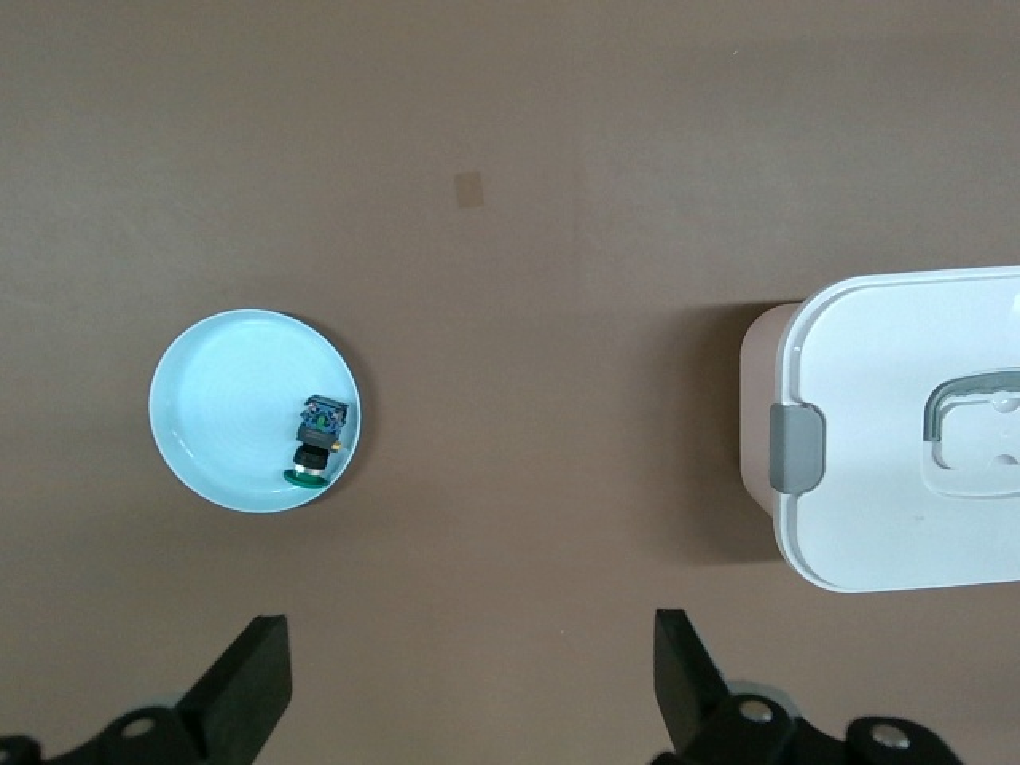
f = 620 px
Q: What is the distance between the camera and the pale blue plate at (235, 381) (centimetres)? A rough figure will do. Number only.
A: 56
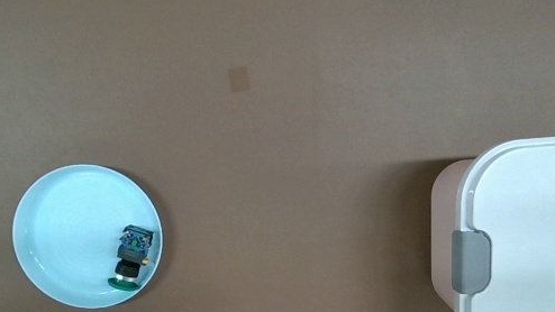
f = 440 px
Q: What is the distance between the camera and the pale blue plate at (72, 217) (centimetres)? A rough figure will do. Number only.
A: 56
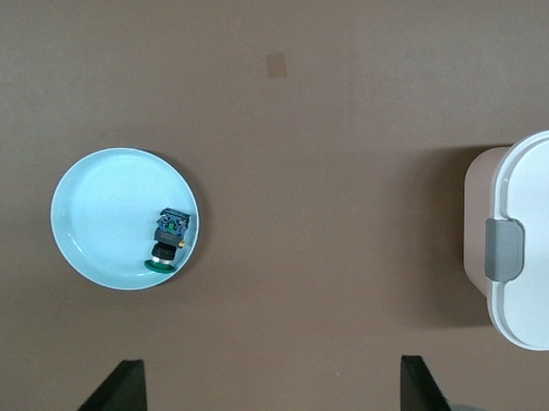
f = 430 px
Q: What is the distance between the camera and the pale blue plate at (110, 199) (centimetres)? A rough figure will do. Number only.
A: 56
